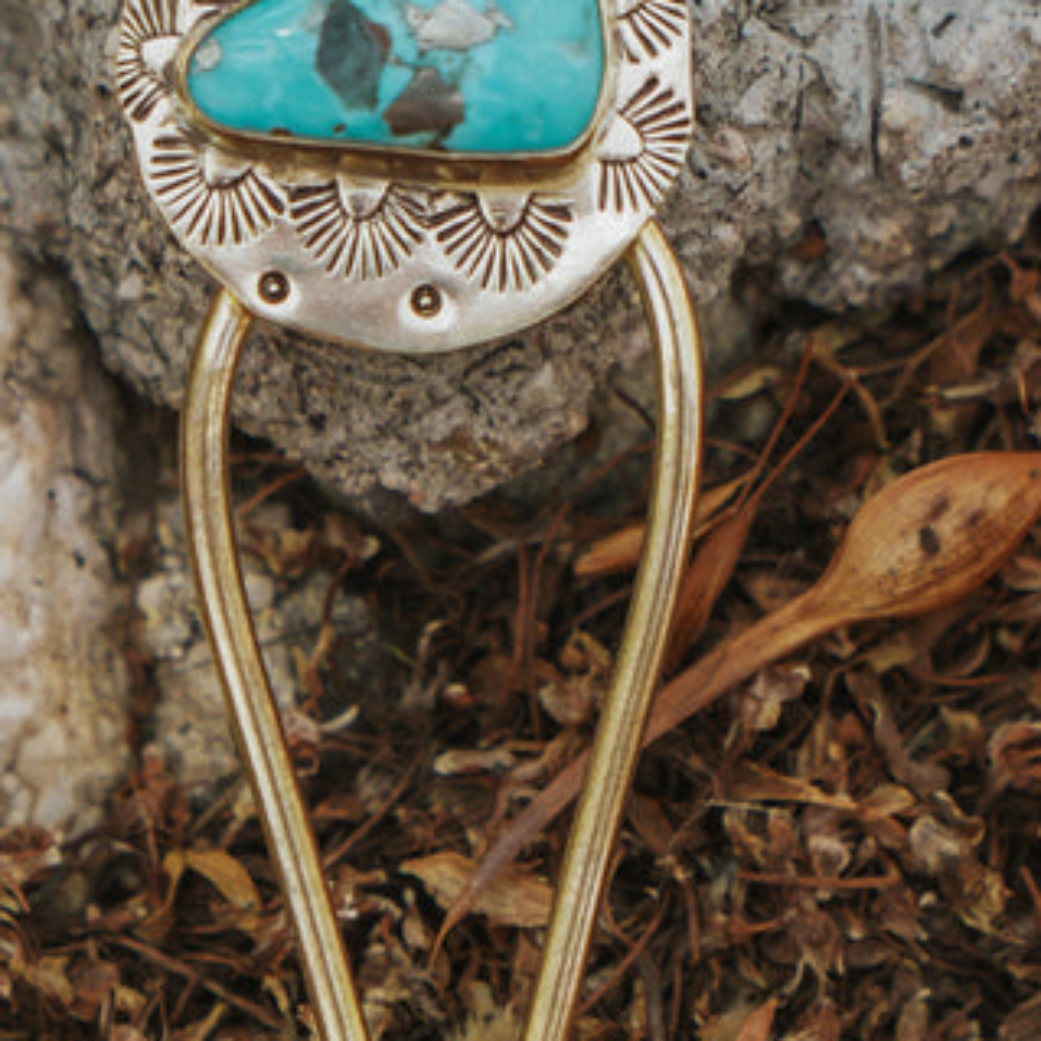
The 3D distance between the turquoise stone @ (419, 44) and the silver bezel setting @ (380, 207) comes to 0.3 in.
